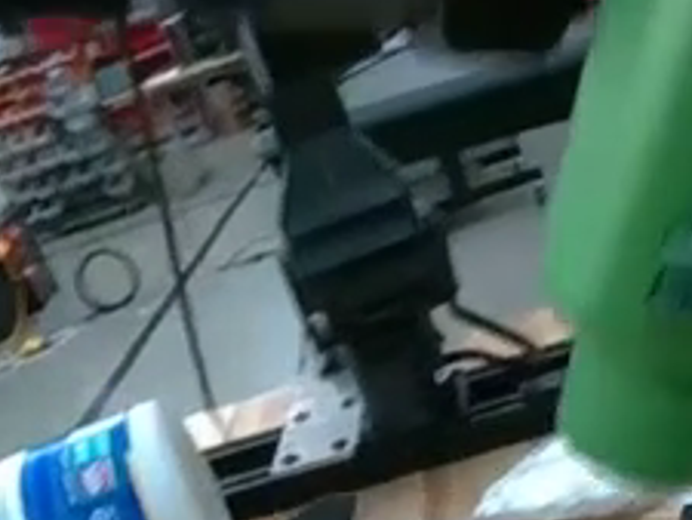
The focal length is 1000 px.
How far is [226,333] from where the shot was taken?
11.681 feet

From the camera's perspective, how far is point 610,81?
96mm

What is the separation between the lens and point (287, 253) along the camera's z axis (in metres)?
0.512

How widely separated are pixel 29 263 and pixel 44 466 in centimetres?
435.8

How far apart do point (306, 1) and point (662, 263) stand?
5.1cm

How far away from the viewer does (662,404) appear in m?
0.106

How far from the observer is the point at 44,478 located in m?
0.457

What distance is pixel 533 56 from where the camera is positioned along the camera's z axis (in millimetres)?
171

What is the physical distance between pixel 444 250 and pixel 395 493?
0.134m

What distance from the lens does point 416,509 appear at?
0.509 meters

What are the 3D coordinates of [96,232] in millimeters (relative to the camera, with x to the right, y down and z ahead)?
(-1341, -137, 5587)

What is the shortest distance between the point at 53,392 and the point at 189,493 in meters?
3.379

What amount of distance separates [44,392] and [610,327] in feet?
12.499

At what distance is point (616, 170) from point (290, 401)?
60.8 centimetres

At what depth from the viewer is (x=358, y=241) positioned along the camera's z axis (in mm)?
506

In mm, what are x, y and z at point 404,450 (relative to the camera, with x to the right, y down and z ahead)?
(32, 105, 542)

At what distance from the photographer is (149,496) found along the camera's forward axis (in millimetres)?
445

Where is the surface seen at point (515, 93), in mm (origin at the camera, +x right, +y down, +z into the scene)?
(144, -139, 854)
